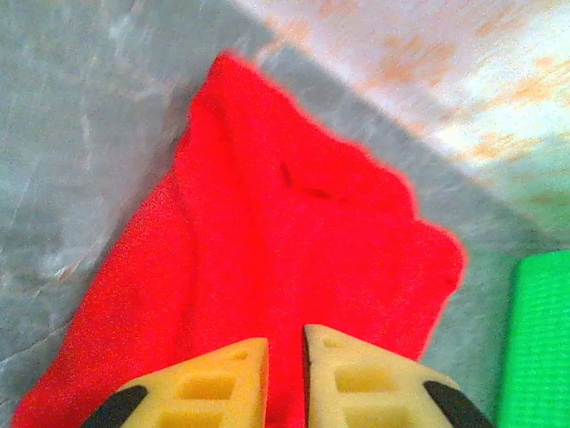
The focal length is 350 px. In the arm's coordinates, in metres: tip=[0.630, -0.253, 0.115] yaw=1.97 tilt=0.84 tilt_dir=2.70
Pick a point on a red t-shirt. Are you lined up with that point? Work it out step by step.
Red t-shirt: at (294, 223)
Going straight down, the gripper lands at: (170, 303)
Gap right in the image ≈ 0.071 m
Gap up in the image ≈ 0.036 m
Image right, in the arm's axes = (cos(yaw), sin(yaw)) = (cos(1.97), sin(1.97)) = (-0.389, 0.921)
Image up, in the arm's axes = (-sin(yaw), cos(yaw)) = (-0.921, -0.389)
Move = gap right × image right + gap up × image up = 0.071 × (-0.389, 0.921) + 0.036 × (-0.921, -0.389) = (-0.061, 0.051) m
New position = tip + move = (0.630, -0.253) + (-0.061, 0.051) = (0.569, -0.202) m
Length of the move = √((-0.061)² + 0.051²) = 0.080 m
Lined up (within 0.02 m)? 0.080 ≥ 0.02, so no
